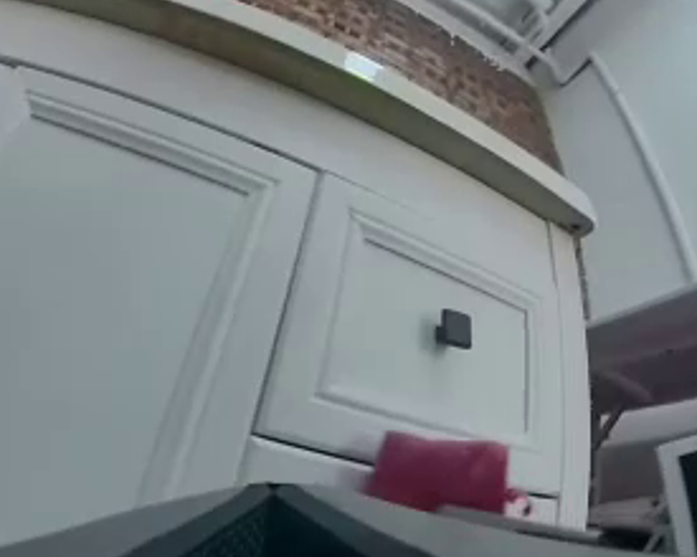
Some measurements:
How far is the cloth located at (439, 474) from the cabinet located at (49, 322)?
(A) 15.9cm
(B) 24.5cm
(B) 24.5cm

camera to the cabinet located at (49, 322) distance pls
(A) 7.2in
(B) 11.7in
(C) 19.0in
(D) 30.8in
(A) 7.2in

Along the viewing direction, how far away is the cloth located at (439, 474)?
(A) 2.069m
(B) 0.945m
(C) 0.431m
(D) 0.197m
(D) 0.197m

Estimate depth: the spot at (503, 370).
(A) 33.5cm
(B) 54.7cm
(A) 33.5cm

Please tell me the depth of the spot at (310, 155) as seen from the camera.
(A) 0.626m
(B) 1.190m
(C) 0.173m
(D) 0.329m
(D) 0.329m

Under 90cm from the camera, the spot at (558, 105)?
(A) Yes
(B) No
(B) No

